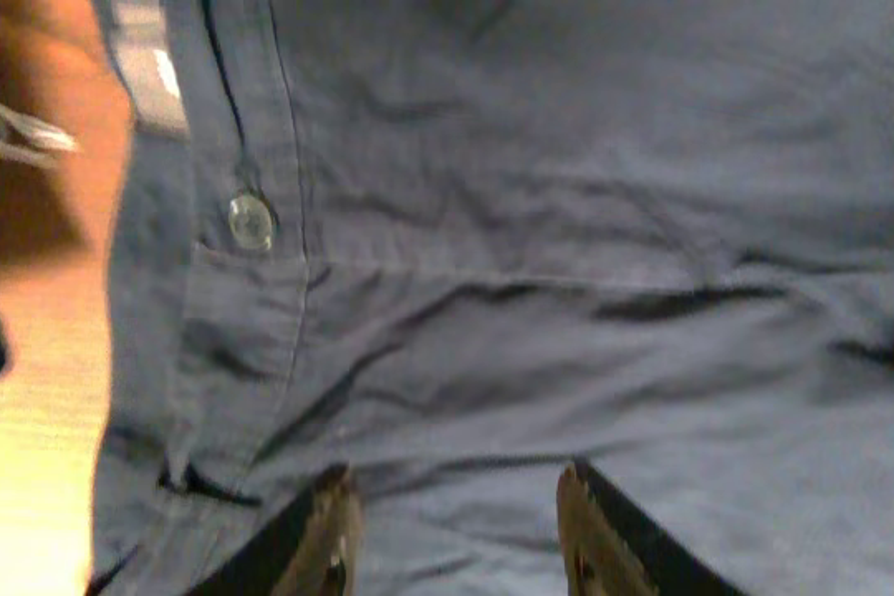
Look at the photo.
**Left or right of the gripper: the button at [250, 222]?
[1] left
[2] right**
1

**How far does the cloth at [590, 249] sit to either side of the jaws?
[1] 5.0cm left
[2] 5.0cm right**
2

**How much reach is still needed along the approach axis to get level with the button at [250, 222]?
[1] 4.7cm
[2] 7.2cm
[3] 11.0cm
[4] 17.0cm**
3

